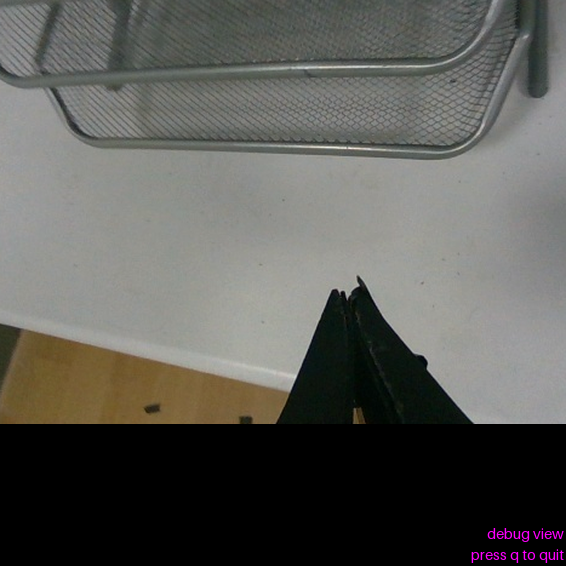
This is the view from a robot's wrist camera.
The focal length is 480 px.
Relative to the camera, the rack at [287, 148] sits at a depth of 26.2 cm.
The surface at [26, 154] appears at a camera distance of 34.1 cm.
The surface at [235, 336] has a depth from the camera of 26.2 cm.
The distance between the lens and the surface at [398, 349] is 8.0 cm.
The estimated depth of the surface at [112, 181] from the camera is 31.3 cm.
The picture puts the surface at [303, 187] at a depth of 26.6 cm.
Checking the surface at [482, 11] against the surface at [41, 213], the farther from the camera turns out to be the surface at [41, 213].
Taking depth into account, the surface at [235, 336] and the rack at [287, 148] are 10.5 cm apart.
